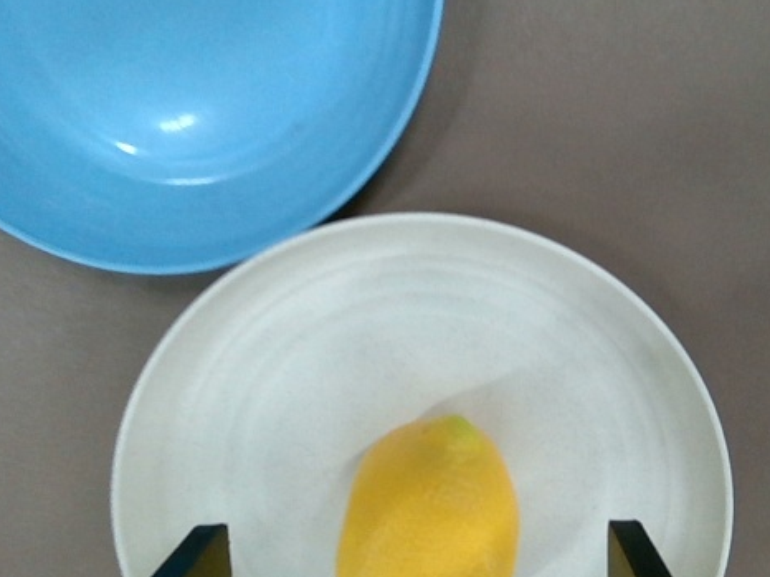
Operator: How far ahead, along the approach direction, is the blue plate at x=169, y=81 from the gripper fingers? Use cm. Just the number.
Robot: 8
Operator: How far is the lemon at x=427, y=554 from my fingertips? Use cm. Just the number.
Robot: 3
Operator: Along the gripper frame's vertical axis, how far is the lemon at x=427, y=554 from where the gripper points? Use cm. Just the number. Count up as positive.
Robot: -2
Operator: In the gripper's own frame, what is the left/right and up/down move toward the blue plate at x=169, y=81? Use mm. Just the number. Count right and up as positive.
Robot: -94, 130
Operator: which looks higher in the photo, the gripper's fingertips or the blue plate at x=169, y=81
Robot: the blue plate at x=169, y=81
